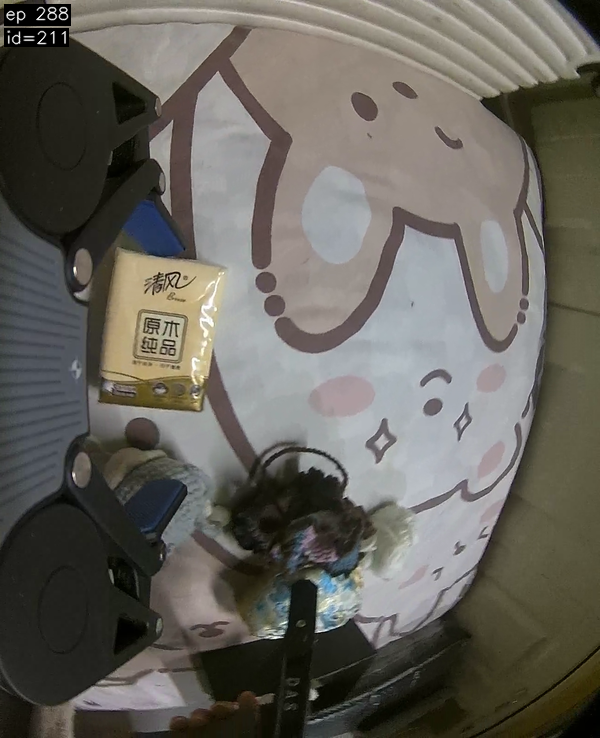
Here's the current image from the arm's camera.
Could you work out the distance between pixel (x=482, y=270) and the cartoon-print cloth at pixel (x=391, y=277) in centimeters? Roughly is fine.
11 cm

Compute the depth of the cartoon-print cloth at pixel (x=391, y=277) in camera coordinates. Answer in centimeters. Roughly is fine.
23 cm

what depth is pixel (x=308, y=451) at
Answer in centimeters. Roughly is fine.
23 cm

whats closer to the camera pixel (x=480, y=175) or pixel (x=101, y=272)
Pixel (x=101, y=272)

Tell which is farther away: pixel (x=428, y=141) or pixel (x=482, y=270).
Pixel (x=482, y=270)

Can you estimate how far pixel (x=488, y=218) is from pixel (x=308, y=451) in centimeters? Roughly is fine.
27 cm

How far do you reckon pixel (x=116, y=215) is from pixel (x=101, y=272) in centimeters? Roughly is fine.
10 cm

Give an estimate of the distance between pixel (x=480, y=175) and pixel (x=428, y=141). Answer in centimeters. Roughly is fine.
7 cm

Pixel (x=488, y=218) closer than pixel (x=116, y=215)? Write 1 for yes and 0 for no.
0

